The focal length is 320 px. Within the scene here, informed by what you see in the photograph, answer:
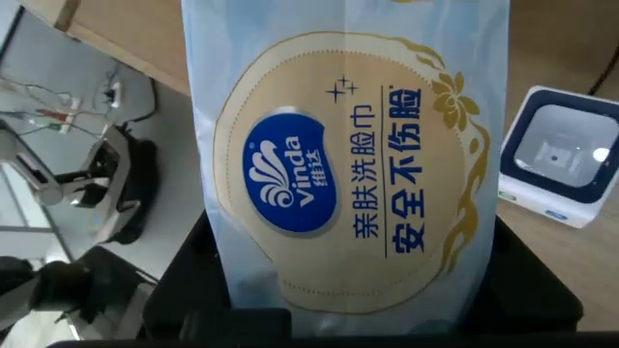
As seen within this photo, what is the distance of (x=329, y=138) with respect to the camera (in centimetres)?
6.2

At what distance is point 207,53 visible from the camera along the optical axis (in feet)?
0.202

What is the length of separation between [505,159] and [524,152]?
0.68 inches

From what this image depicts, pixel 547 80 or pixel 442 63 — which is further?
pixel 547 80

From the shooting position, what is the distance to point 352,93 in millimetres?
59

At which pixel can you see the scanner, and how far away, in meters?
[556,154], 0.283 meters

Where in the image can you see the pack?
[338,174]

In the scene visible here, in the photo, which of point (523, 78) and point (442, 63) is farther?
point (523, 78)

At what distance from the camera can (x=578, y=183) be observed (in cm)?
27.4

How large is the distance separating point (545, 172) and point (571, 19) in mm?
210

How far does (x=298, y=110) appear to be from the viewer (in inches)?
2.37

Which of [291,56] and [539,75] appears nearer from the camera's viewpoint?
[291,56]

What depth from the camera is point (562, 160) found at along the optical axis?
28.0cm

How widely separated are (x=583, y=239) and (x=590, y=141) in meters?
0.107

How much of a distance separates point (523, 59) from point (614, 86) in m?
0.091

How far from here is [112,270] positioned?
23.91 inches

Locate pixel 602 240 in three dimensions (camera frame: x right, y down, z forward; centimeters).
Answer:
(29.1, 6.7, 30.7)

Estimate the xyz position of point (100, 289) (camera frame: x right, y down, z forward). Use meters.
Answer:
(-0.392, 0.223, 0.599)

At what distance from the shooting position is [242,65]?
0.060m
